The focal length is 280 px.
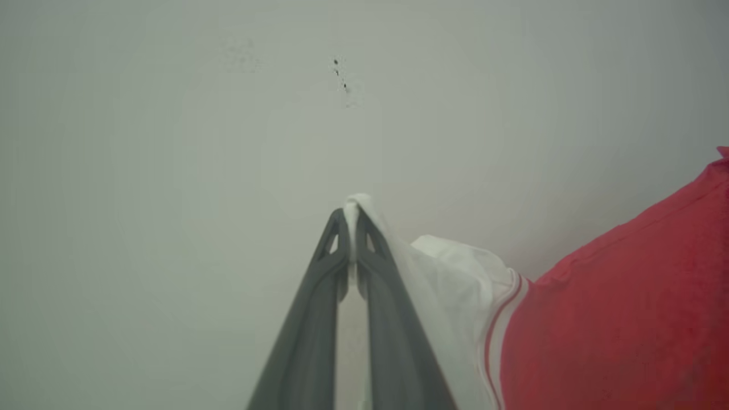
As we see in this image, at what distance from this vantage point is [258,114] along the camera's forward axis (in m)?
0.380

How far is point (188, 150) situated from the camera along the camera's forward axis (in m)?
0.374

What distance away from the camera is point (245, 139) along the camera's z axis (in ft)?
1.257

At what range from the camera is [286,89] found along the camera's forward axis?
0.383 meters

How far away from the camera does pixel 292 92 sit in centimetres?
38.5

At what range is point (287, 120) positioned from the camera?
0.390 m

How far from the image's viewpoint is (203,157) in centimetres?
37.8

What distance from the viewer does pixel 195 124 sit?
372mm

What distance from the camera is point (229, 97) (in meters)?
0.374
